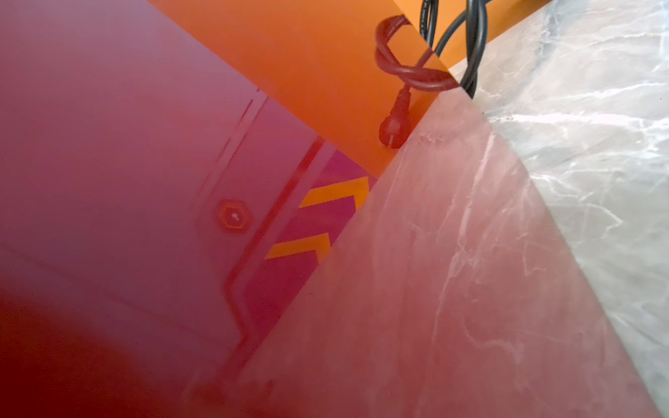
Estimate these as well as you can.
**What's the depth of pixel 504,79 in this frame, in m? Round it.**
Maybe 0.26 metres.

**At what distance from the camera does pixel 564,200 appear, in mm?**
Maybe 149 millimetres.

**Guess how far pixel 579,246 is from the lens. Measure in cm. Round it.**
I'd estimate 13 centimetres.

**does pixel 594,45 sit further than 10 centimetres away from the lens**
yes

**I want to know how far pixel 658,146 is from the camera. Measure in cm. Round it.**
Around 13 centimetres.

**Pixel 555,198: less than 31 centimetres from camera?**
yes

